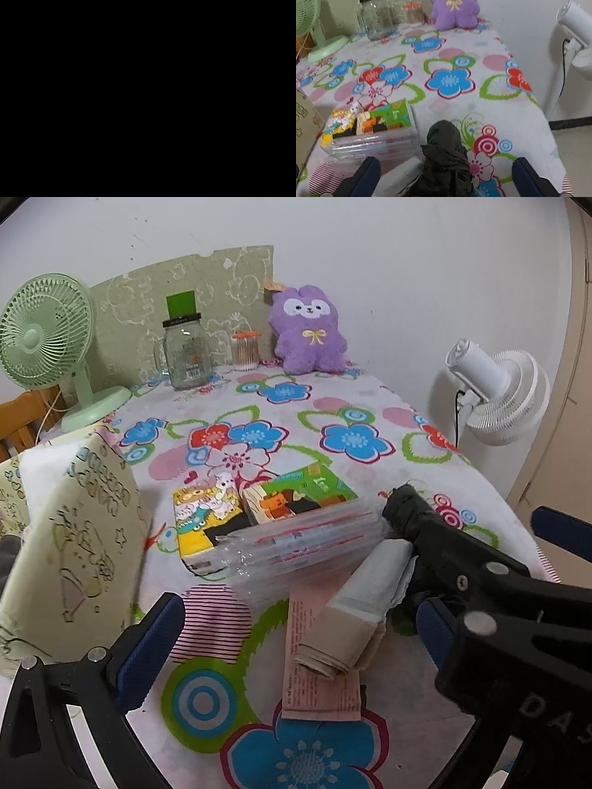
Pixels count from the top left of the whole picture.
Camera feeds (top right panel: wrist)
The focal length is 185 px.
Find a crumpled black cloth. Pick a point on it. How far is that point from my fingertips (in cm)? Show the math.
Where the fingertips would meet: at (447, 159), depth ≈ 12.9 cm
Crumpled black cloth: at (444, 182), depth ≈ 14.5 cm
Ahead = object depth − fingertip depth = 14.5 − 12.9 = 1.6 cm
Right of the fingertips ≈ -0.2 cm
Down from the fingertips ≈ 2.5 cm
Distance = √(ahead² + right² + down²) = √(1.6² + (-0.2)² + 2.5²) = 3.0 cm
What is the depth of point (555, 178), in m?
0.159
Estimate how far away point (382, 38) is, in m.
0.507
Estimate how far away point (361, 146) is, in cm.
18.0
